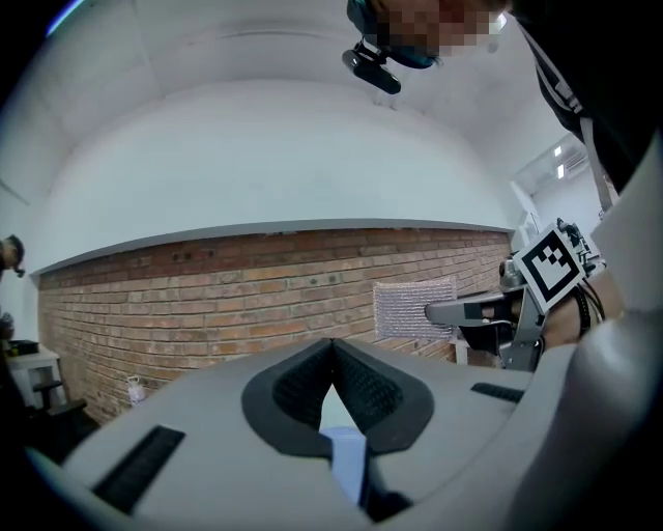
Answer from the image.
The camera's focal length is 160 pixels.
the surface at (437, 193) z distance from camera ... 89.3 centimetres
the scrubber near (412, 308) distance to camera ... 19.8 centimetres
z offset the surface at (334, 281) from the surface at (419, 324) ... 53.4 centimetres
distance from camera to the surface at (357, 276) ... 75.7 centimetres
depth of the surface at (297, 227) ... 67.2 centimetres
